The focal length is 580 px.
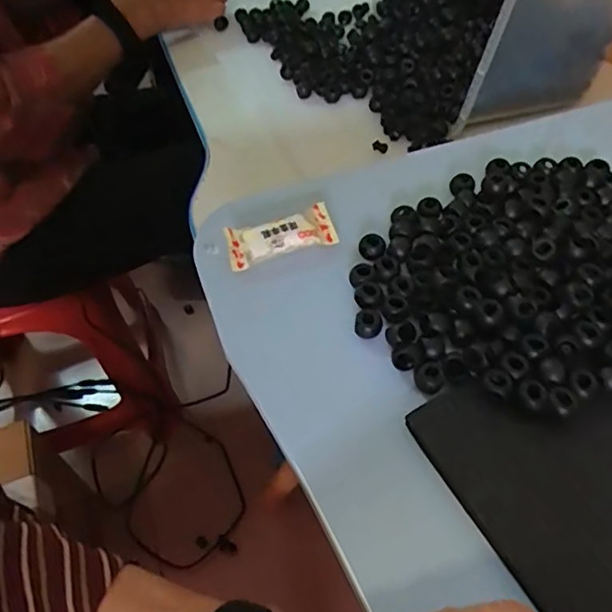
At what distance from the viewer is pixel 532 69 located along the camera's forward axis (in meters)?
0.513

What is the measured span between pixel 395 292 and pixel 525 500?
0.468 feet

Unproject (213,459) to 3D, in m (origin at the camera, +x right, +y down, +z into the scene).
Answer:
(-0.169, 0.282, 1.058)

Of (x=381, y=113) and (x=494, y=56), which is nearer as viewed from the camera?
(x=494, y=56)

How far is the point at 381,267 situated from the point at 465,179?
0.344ft

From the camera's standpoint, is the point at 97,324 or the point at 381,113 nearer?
the point at 381,113

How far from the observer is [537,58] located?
1.662ft

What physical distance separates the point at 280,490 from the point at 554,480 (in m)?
0.626

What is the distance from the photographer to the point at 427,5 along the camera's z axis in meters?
0.666

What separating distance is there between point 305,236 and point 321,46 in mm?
362

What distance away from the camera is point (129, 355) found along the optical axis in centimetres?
87.7

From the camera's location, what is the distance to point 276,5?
71.6cm

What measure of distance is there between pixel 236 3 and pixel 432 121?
31.2 cm

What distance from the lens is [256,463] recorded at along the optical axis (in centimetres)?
106.9

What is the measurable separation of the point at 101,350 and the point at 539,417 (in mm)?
697

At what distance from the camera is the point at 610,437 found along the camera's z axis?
0.301 metres

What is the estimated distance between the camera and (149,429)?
3.288ft

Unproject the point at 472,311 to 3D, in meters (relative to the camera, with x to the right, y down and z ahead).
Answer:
(0.100, 0.004, 0.347)

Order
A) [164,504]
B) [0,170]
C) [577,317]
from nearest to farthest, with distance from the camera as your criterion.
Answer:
[577,317]
[0,170]
[164,504]

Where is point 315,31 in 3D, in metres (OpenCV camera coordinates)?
(0.012, -0.325, 0.684)

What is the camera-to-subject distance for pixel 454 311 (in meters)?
0.355

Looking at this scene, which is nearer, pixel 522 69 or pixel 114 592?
pixel 114 592

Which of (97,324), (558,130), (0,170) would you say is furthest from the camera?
(97,324)
